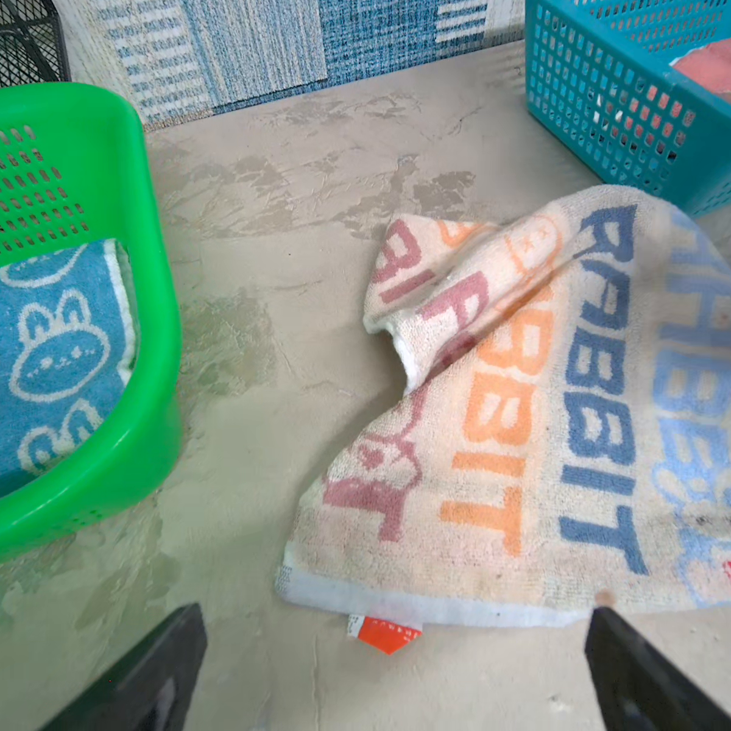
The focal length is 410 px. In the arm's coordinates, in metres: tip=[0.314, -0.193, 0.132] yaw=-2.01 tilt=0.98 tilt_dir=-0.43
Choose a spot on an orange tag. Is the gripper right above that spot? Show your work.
Orange tag: pixel (387, 632)
Where the gripper would land: (394, 595)
Gap right in the picture ≈ -0.003 m
Gap up in the picture ≈ -0.014 m
Picture right, in the arm's axes = (cos(yaw), sin(yaw)) = (cos(-2.01), sin(-2.01)) = (-0.425, -0.905)
Picture up, in the arm's axes = (-sin(yaw), cos(yaw)) = (0.905, -0.425)
Move = gap right × picture right + gap up × picture up = -0.003 × (-0.425, -0.905) + (-0.014) × (0.905, -0.425) = (-0.011, 0.009) m
Target = tip + move = (0.314, -0.193) + (-0.011, 0.009) = (0.303, -0.184) m
Length of the move = √((-0.011)² + 0.009²) = 0.014 m
Lined up (within 0.02 m)? 0.014 < 0.02, so yes
